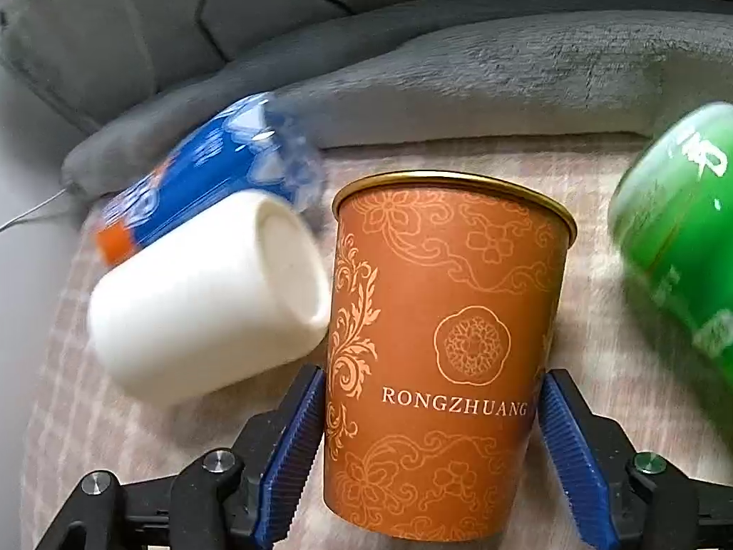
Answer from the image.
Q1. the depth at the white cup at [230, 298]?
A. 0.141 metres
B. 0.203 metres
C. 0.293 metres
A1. A

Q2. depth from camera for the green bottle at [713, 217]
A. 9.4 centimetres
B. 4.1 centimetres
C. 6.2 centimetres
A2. A

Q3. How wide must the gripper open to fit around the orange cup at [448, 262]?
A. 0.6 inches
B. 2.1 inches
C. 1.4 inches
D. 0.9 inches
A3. B

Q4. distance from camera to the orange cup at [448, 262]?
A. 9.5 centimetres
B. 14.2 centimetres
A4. A

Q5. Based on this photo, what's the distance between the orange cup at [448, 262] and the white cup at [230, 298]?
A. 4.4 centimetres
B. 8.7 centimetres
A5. B

